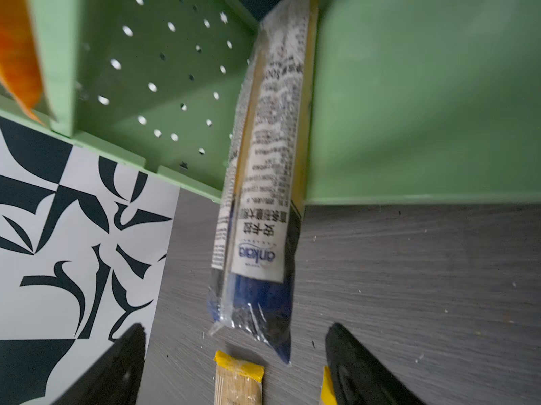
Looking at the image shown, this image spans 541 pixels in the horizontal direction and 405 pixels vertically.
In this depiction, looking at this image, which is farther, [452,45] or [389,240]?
[389,240]

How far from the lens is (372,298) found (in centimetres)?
24.0

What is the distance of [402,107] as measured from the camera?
14.5 cm

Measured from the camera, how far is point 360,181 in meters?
0.149

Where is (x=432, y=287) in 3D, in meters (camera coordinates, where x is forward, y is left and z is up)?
(0.214, -0.134, -0.068)

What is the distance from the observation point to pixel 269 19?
22.3 cm

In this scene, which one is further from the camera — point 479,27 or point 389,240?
point 389,240

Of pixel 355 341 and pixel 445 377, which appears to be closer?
pixel 355 341

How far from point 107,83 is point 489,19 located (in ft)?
0.772

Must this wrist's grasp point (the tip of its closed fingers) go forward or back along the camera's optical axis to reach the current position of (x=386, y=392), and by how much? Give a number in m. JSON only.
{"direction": "back", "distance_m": 0.029}

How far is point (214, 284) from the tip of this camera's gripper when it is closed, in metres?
0.076

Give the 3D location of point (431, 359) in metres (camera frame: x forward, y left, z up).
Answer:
(0.201, -0.126, -0.117)

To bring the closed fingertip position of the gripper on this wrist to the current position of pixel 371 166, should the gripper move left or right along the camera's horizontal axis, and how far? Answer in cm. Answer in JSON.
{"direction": "right", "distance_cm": 7.4}

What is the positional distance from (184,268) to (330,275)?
37.1 centimetres

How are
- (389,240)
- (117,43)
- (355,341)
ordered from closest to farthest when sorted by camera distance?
1. (355,341)
2. (117,43)
3. (389,240)

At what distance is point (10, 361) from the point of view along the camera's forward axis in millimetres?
395

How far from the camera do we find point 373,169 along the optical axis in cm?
14.6

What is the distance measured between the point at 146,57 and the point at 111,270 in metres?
0.570

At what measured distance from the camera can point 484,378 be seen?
0.181 metres

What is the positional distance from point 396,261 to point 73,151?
0.713 metres

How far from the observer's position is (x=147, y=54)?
185mm

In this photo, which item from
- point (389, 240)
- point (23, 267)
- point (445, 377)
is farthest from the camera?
point (23, 267)

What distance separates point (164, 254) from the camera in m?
0.666

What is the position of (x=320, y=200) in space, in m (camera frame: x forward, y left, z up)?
(0.164, -0.033, 0.001)

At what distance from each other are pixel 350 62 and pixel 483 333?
0.683ft

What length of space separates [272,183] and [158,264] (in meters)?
0.627

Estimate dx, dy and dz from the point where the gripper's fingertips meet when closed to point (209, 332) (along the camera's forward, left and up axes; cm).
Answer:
(29.6, 9.5, -16.5)
